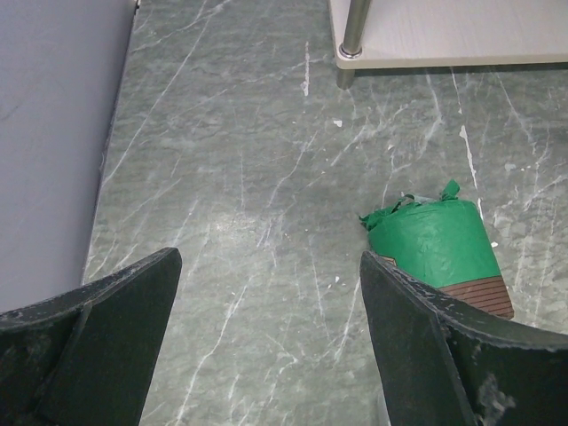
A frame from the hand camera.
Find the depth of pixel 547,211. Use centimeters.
It's about 44.9 cm away.
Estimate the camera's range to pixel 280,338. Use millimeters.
That's 400 mm.
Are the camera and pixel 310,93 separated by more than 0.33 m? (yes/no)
Yes
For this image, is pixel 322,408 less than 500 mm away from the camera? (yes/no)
Yes
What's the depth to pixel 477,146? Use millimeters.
It's about 482 mm away.
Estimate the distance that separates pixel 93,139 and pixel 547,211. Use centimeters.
Roughly 61.6 cm in a straight line.
